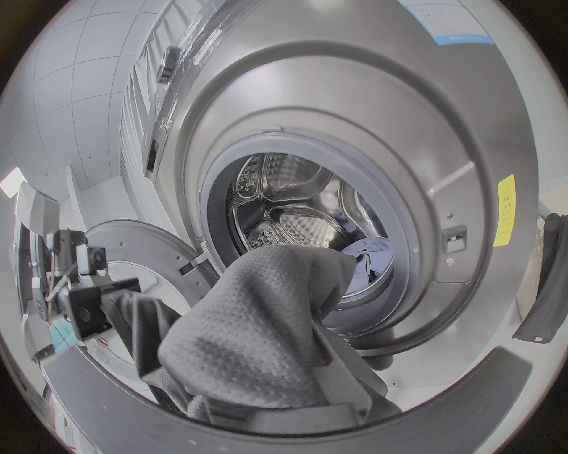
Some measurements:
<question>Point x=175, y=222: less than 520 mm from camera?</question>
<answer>Yes</answer>
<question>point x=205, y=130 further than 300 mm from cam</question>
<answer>No</answer>
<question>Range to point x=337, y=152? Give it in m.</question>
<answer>0.102 m</answer>
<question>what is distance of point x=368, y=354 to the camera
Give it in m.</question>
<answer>0.202 m</answer>
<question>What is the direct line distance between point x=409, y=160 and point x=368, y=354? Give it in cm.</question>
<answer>30.4 cm</answer>
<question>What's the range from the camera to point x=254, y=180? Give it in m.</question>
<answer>0.499 m</answer>
